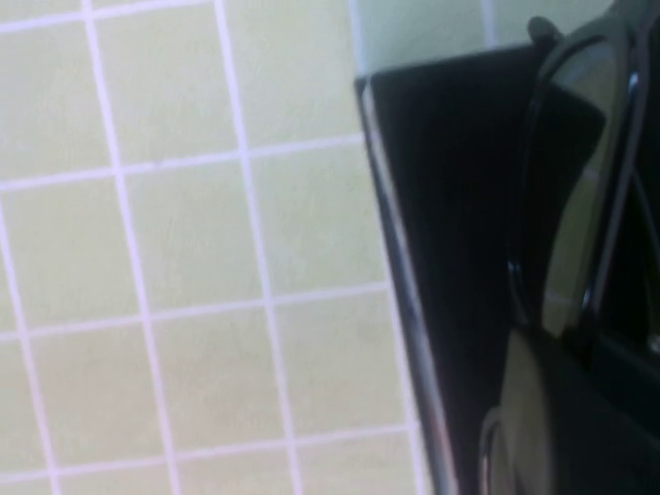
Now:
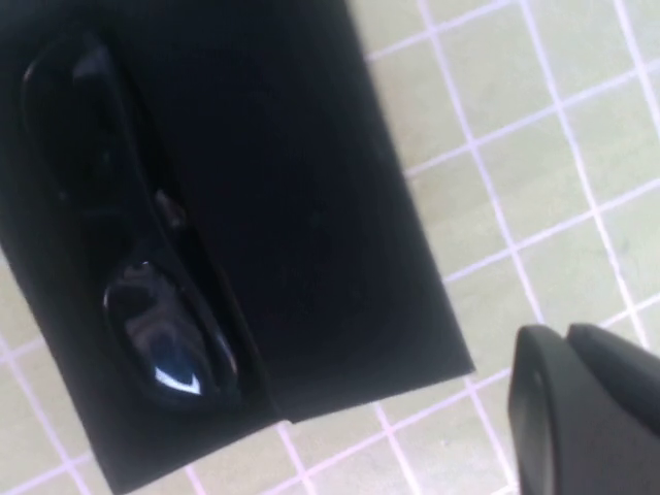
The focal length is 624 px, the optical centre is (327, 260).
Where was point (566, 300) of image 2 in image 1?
out of view
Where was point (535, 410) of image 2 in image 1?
on the gripper
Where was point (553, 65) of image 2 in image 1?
out of view
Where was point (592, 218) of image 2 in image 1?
out of view
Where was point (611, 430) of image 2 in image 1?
on the gripper
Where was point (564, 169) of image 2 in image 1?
out of view
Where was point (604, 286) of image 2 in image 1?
out of view
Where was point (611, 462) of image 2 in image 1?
on the gripper
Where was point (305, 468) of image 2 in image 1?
out of view
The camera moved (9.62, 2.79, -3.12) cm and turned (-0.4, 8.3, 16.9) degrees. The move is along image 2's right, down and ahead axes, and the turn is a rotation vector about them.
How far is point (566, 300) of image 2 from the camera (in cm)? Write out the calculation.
In image 1: out of view, so can't triangulate
Estimated depth ≈ 30.4 cm
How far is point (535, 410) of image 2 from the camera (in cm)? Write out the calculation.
In image 1: it moves with the camera, so can't triangulate
Estimated depth ≈ 10.5 cm
